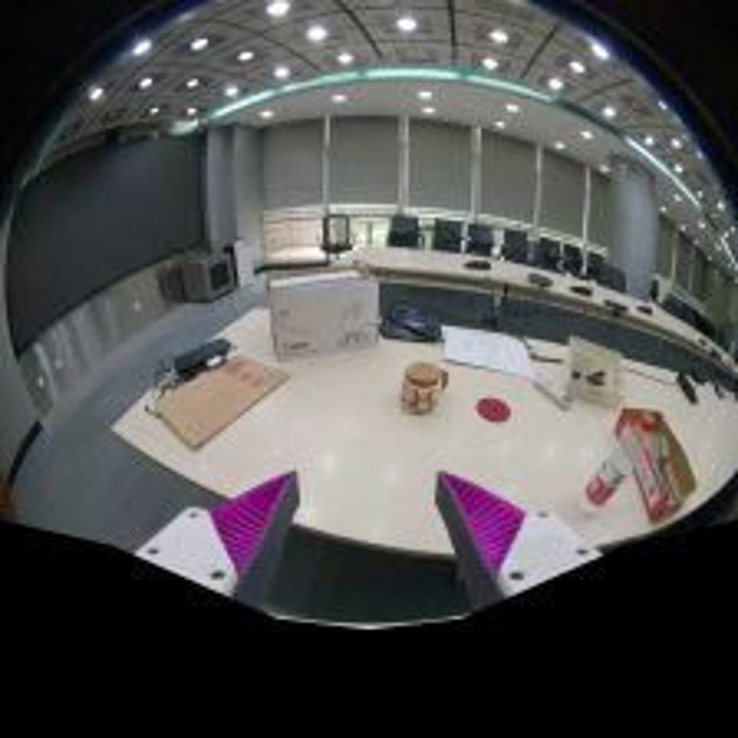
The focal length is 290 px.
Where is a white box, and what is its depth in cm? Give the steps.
Pixel: (324, 311)
Endpoints: (273, 320), (377, 307)
Apparent size = √((377 − 273)² + (320 − 307)²) = 105 px
Actual size ≈ 30.4 cm
Distance from the camera = focal length × actual size ÷ apparent size = 290 × 30.4 ÷ 105 = 84.0 cm
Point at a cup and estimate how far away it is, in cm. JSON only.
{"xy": [423, 387], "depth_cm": 60.5}
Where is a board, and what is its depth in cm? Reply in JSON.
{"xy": [219, 400], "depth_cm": 66.0}
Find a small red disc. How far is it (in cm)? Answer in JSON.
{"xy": [495, 410], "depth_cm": 65.6}
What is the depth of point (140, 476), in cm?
124.6
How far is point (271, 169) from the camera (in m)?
4.240
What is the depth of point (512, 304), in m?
2.273
